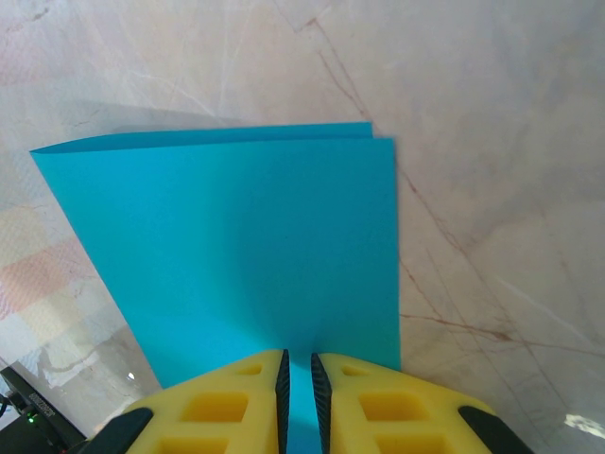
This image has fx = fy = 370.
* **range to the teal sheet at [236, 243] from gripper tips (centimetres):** 3.6
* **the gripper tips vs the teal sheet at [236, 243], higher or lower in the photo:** lower
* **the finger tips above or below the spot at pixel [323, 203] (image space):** below
